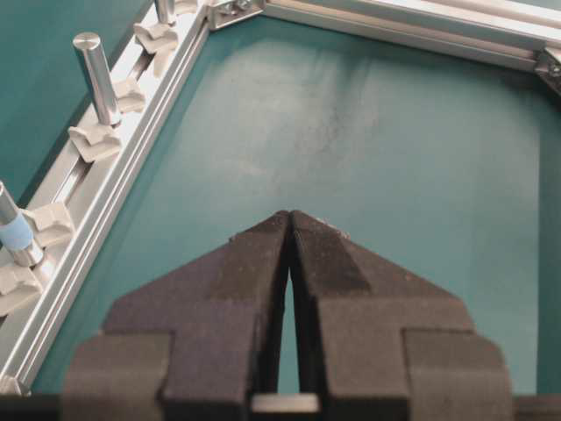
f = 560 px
Q: Is the spot at pixel column 335, row 346 less than 4 cm away from where the picture was taken? True or false?
A: false
Q: I'm wondering how far the spot at pixel column 335, row 346 is from the spot at pixel column 33, row 229. I need it in centimeters. Number only.
A: 20.5
Q: Please determine whether the spot at pixel column 248, row 85 is closer to the camera than the spot at pixel column 33, row 229. True or false?
A: false
Q: The spot at pixel column 278, row 176 nearer to the lens than the spot at pixel column 311, row 61? True or false?
A: true
Q: Give me the depth of the spot at pixel column 484, row 172. I need it in centimeters. Number only.
A: 31.3
Q: Kindly provide the distance between the spot at pixel column 311, row 61 and the spot at pixel column 278, row 176. I need it in centimeters. Number only.
A: 9.2
Q: Camera-to-spot at pixel column 60, row 58 range? I need it in centimeters. Number only.
A: 34.4
